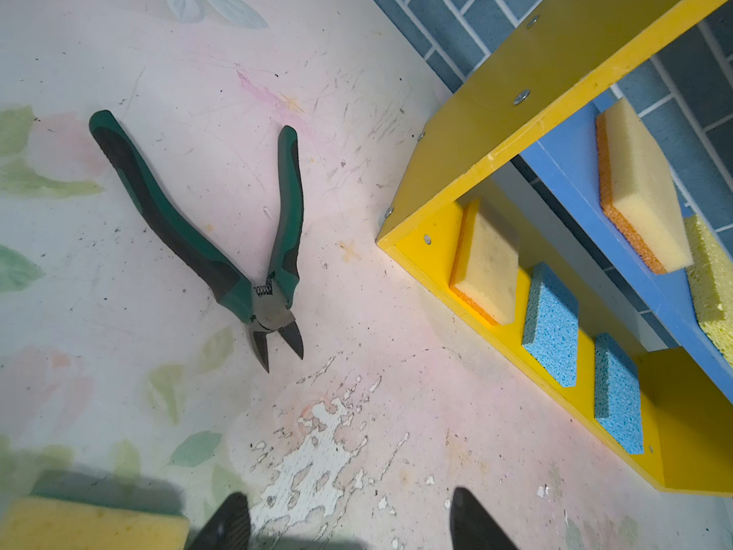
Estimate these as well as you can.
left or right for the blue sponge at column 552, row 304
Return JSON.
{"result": "right"}
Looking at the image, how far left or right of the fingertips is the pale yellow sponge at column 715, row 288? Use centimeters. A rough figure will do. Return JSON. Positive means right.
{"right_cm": 29}
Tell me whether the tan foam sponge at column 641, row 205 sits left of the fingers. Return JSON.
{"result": false}
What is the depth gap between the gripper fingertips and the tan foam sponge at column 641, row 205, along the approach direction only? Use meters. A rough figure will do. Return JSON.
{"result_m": 0.15}
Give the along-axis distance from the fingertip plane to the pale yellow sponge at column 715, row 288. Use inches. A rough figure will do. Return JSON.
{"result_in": 7}
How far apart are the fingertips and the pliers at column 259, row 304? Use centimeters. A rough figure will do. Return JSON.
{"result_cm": 15}
